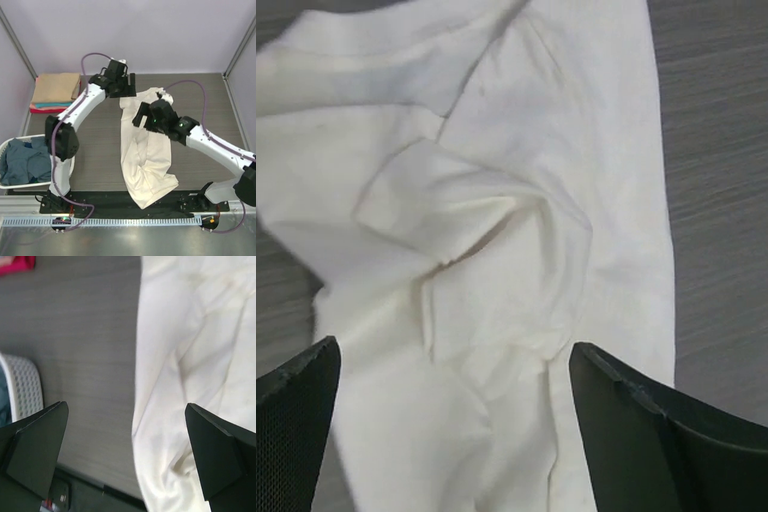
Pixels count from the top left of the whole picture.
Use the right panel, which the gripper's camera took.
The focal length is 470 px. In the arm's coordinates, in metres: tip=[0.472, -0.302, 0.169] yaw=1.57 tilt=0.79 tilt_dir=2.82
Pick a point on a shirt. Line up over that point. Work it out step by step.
Shirt: at (482, 216)
Spot straight below the gripper: (390, 290)
Offset right in the image ≈ 0.057 m
Offset up in the image ≈ 0.043 m
Image right, in the arm's axes = (cos(yaw), sin(yaw)) = (cos(1.57), sin(1.57)) = (0.001, 1.000)
Image up, in the arm's axes = (-sin(yaw), cos(yaw)) = (-1.000, 0.001)
Move = offset right × image right + offset up × image up = 0.057 × (0.001, 1.000) + 0.043 × (-1.000, 0.001) = (-0.043, 0.057) m
Target = tip + move = (0.472, -0.302) + (-0.043, 0.057) = (0.429, -0.245) m
Length of the move = √((-0.043)² + 0.057²) = 0.071 m
Lined up before the move (within 0.02 m)? 0.071 ≥ 0.02, so no
